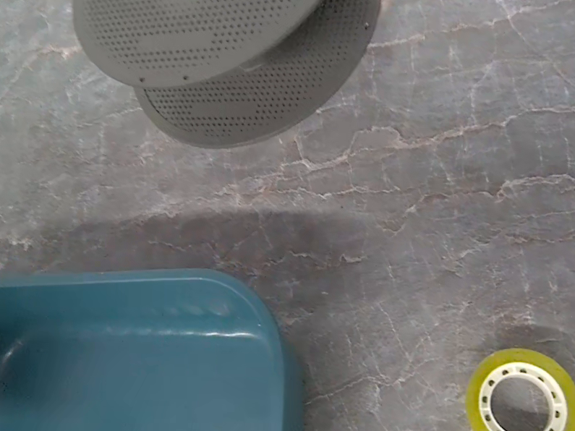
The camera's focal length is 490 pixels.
* **camera-nearest of the surface at [418, 209] and the surface at [56, 254]:** the surface at [418, 209]
* **distance between the surface at [312, 254] and the surface at [320, 411]:** 84 mm
* **estimated depth of the surface at [54, 34]:** 460 mm
* **sensor-to-surface at [312, 254] distance:** 289 mm
* **the surface at [93, 173] range from camera:** 378 mm
* **sensor-to-surface at [537, 314] distance:** 235 mm
